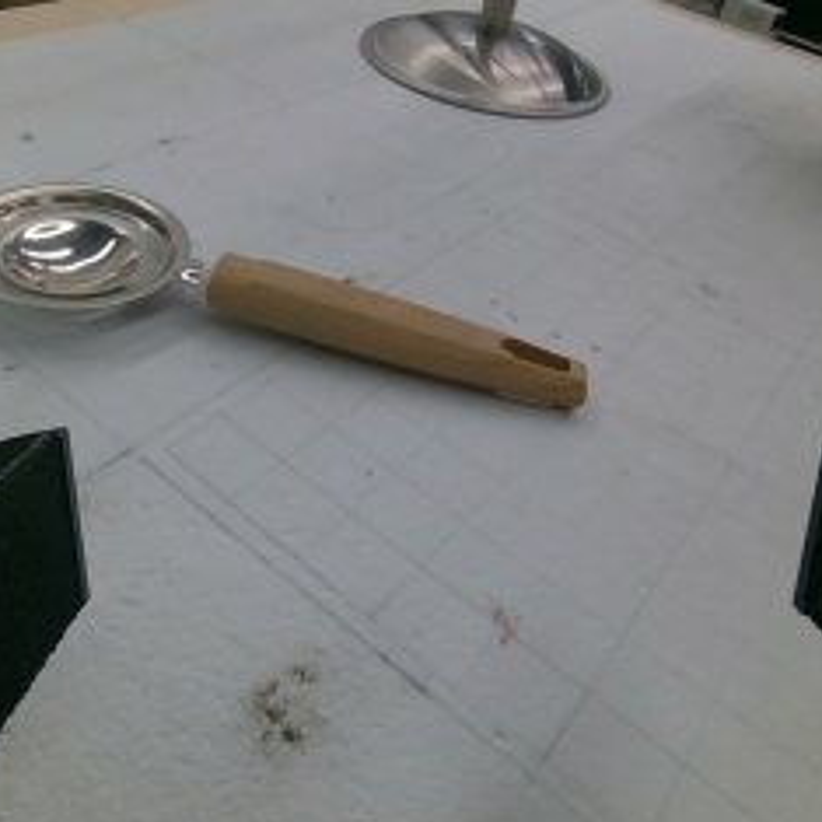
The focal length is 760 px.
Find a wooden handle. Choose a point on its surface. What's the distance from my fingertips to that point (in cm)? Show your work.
Where the fingertips would meet: pixel (429, 470), depth ~ 11.4 cm
Wooden handle: pixel (295, 302), depth ~ 22.8 cm
Ahead = object depth - fingertip depth = 22.8 - 11.4 = 11.4 cm
Right of the fingertips ~ -3.0 cm
Down from the fingertips ~ -4.3 cm
Straight-line distance = sqrt(ahead**2 + right**2 + down**2) = sqrt(11.4**2 + (-3.0)**2 + (-4.3)**2) = 12.5 cm
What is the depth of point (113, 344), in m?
0.226
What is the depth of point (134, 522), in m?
0.182
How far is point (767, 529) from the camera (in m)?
0.212
